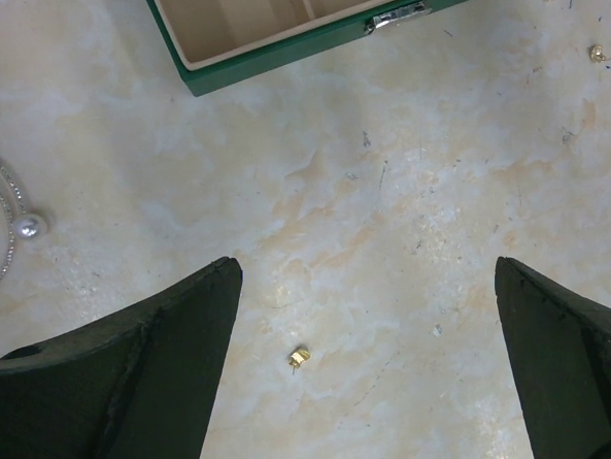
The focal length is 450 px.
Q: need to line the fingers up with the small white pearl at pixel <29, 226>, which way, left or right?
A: Left
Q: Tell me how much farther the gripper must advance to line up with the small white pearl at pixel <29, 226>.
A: Approx. 6.7 cm
